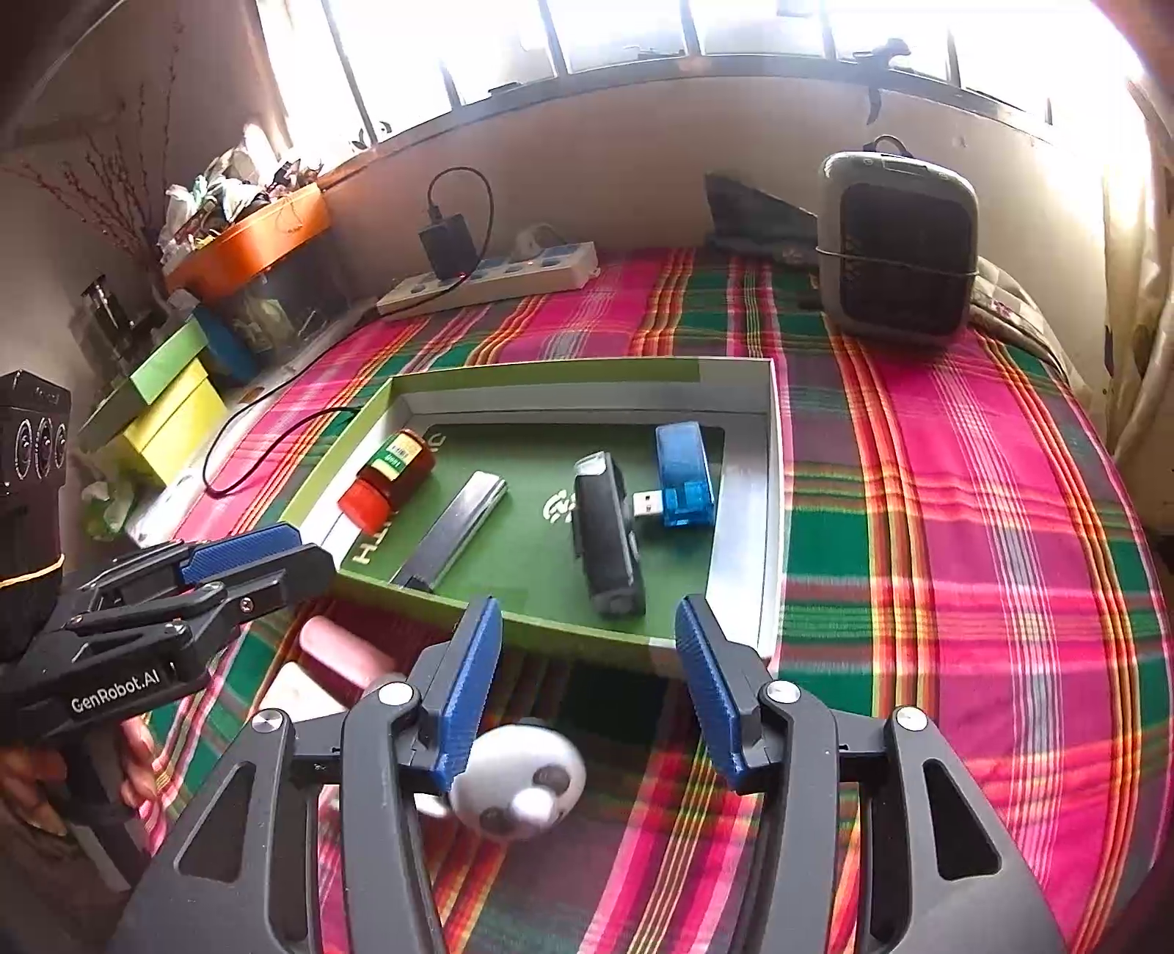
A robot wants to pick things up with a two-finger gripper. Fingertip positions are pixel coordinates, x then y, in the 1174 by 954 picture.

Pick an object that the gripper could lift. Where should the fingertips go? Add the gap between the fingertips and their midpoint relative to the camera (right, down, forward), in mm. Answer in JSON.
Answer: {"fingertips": [[561, 559], [660, 535]], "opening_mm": 43, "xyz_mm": [11, 23, 187]}

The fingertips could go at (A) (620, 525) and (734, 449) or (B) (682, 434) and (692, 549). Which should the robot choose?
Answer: B

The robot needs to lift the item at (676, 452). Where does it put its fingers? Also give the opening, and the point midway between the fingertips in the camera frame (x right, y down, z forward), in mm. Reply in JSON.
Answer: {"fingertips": [[646, 446], [706, 542]], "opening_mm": 65, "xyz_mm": [41, -2, 203]}

